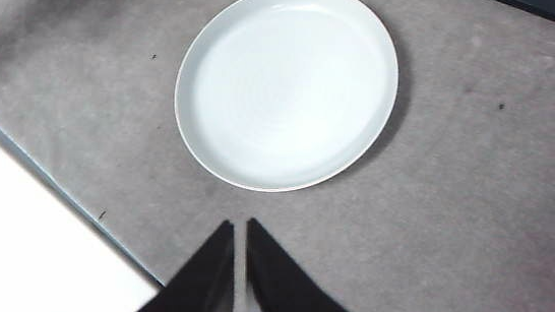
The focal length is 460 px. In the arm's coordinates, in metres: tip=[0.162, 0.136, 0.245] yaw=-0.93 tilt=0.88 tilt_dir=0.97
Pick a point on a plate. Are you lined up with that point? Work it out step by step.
Plate: at (287, 80)
Going straight down, the gripper lands at: (357, 303)
Error right in the picture ~ -0.037 m
Error up in the picture ~ 0.176 m
Picture right, in the arm's axes = (cos(yaw), sin(yaw)) = (cos(-0.93), sin(-0.93)) = (0.598, -0.802)
Picture up, in the arm's axes = (-sin(yaw), cos(yaw)) = (0.802, 0.598)
Move = error right * picture right + error up * picture up = -0.037 * (0.598, -0.802) + 0.176 * (0.802, 0.598) = (0.119, 0.135) m
Target = tip + move = (0.162, 0.136) + (0.119, 0.135) = (0.281, 0.271) m
Distance to move = sqrt(0.119**2 + 0.135**2) = 0.180 m
Lined up (within 0.02 m)? 0.180 >= 0.02, so no
